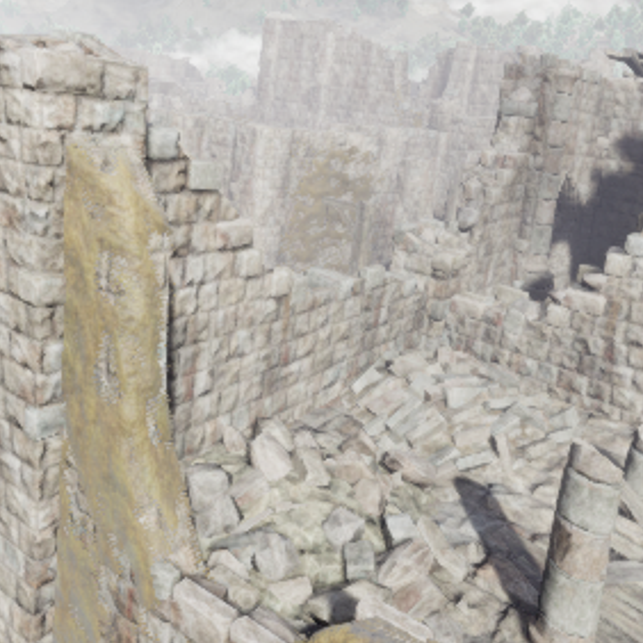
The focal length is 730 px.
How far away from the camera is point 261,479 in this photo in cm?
926

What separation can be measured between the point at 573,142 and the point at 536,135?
335 cm

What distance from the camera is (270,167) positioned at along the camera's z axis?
23.9m

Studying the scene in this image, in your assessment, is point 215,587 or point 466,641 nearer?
point 215,587

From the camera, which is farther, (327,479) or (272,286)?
(272,286)

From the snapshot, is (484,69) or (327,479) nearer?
(327,479)

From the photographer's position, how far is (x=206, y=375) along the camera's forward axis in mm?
10265

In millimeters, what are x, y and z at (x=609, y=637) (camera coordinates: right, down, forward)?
(3105, 3334, 8588)

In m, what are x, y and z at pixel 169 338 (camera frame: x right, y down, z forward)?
(-1.96, 0.16, 9.41)

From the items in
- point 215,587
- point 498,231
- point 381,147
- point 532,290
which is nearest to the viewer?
point 215,587

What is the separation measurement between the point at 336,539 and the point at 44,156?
17.5 ft

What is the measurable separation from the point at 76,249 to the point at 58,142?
1.10m

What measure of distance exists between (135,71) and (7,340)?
3.19 meters

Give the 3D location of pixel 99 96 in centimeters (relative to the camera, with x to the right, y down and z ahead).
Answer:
(-229, -233, 717)

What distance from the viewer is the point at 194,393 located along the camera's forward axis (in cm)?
1016

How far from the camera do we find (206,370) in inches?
403

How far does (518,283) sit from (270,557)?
41.5ft

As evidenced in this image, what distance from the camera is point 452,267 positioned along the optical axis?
1537cm

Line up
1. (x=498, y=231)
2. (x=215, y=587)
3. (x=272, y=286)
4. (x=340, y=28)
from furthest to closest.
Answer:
1. (x=340, y=28)
2. (x=498, y=231)
3. (x=272, y=286)
4. (x=215, y=587)

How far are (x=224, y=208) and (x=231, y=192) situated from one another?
52.4 ft

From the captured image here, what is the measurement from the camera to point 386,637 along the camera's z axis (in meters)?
6.10

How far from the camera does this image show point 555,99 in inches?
703

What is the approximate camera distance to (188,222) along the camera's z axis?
9.08m
